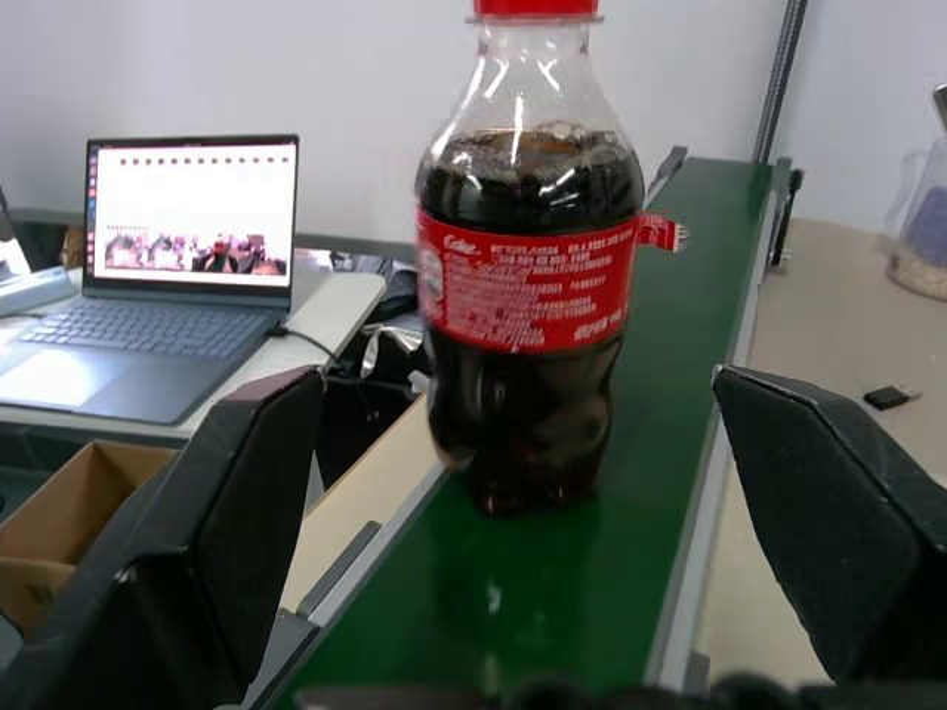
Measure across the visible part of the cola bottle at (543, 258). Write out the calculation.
Real size ~ 6.1 cm
Endpoints: (419, 258), (632, 258)
Apparent size = 632 - 419 = 213 px
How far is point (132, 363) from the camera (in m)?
0.690
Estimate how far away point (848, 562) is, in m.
0.068
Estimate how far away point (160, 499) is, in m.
0.064
